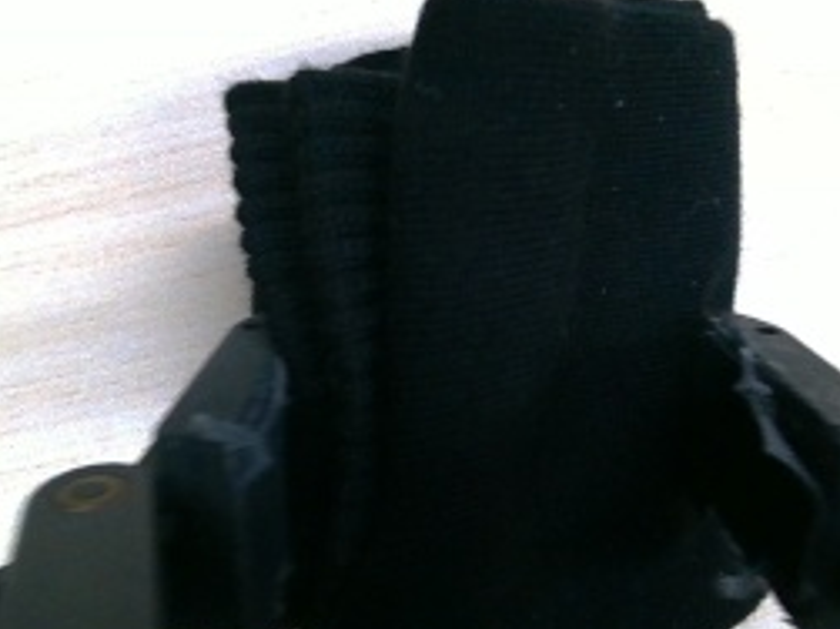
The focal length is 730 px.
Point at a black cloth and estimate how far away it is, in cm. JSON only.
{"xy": [490, 172], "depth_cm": 7.9}
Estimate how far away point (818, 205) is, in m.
0.125
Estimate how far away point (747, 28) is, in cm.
12.1
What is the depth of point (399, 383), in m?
0.081
